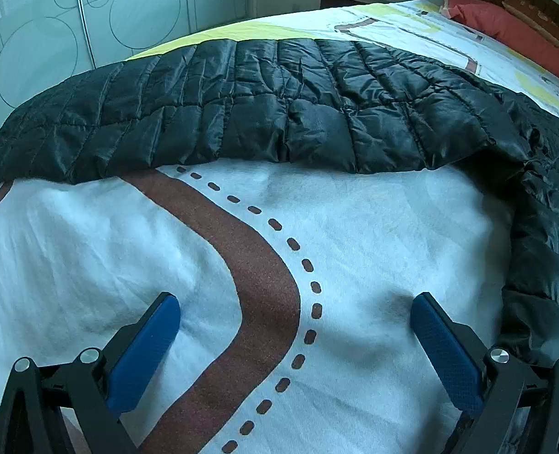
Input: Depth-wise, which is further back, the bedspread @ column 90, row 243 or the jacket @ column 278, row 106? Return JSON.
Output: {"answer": "jacket"}
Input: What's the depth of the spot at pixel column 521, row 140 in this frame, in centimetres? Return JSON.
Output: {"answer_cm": 13.4}
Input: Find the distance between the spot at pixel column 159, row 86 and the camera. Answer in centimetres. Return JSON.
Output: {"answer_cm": 17.3}
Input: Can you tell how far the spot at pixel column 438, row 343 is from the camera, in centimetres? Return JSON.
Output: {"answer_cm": 8.3}
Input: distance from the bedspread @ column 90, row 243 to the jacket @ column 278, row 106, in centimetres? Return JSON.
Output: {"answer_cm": 13.5}
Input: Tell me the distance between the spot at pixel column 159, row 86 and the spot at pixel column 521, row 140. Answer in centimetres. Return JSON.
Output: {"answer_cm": 25.7}
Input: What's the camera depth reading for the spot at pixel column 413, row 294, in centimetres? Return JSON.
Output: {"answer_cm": 11.5}
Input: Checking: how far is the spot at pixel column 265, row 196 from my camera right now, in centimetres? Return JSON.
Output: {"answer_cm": 15.0}
